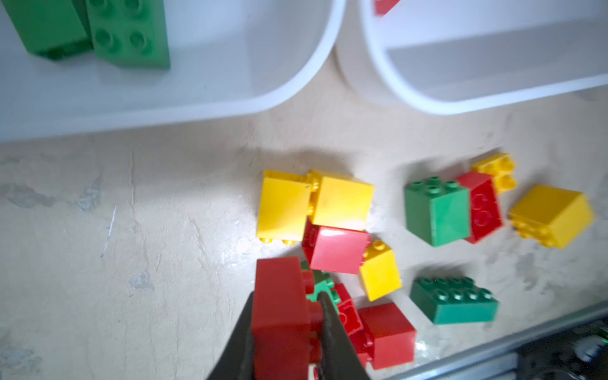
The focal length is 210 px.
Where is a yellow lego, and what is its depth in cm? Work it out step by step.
Location: (378, 269)
Opposite edges: (361, 274), (396, 264)
Size in pixels = sqrt((396 - 361)^2 + (274 - 264)^2) = 36 px
Real size: about 3.2 cm
Depth = focal length * real size / size in pixels = 210 * 3.2 / 36 = 18.7 cm
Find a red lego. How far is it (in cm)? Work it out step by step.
Location: (486, 220)
Opposite edges: (476, 172), (484, 237)
Size in pixels = sqrt((484 - 476)^2 + (237 - 172)^2) = 65 px
Real size: about 5.3 cm
Depth = focal length * real size / size in pixels = 210 * 5.3 / 65 = 17.1 cm
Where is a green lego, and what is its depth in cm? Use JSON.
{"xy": [450, 300], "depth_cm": 18.7}
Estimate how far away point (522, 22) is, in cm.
16.9
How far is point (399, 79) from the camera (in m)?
0.101
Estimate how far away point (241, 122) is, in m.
0.156
